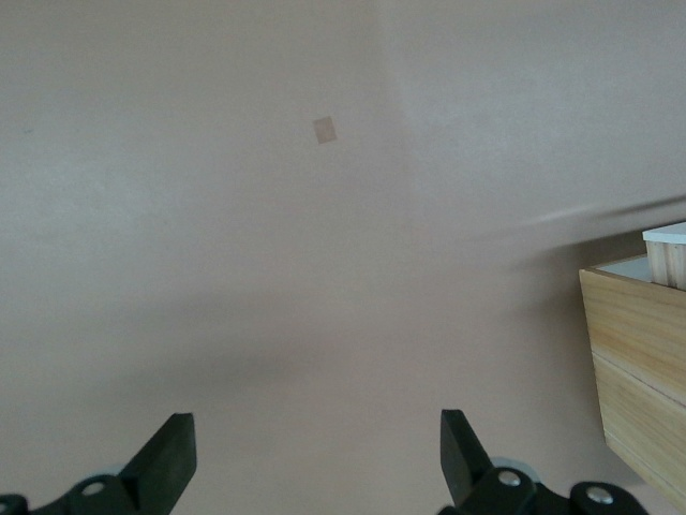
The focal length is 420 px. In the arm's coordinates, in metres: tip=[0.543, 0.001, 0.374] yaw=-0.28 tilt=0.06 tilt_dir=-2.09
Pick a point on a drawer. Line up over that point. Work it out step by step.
Drawer: at (670, 231)
Where the gripper would land: (342, 267)
Gap right in the image ≈ 0.325 m
Gap up in the image ≈ 0.050 m
Image right, in the arm's axes = (cos(yaw), sin(yaw)) = (cos(-0.28), sin(-0.28)) = (0.961, -0.276)
Image up, in the arm's axes = (-sin(yaw), cos(yaw)) = (0.276, 0.961)
Move = gap right × image right + gap up × image up = 0.325 × (0.961, -0.276) + 0.050 × (0.276, 0.961) = (0.326, -0.042) m
Goal = tip + move = (0.543, 0.001) + (0.326, -0.042) = (0.869, -0.041) m
Distance to move = √(0.326² + (-0.042)²) = 0.329 m
Already lined up (within 0.02 m)? 0.329 ≥ 0.02, so no
